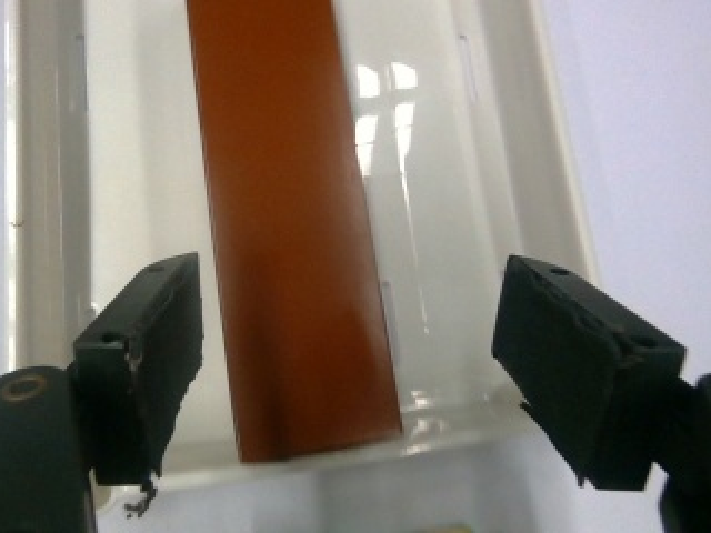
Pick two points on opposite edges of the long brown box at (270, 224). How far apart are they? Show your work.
True span ≈ 4.7 cm
Endpoints: (213, 233), (365, 210)
Apparent span = √((365 − 213)² + (233 − 210)²) = 154 px
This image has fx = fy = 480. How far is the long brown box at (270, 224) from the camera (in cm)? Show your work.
Distance from the camera = focal length × true span / apparent span = 480 × 4.7 / 154 = 14.6 cm
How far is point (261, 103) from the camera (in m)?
0.151
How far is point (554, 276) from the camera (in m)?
0.087
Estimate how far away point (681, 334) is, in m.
0.230
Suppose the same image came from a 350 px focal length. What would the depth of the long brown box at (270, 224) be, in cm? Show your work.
Distance from the camera = focal length × true span / apparent span = 350 × 4.7 / 154 = 10.7 cm
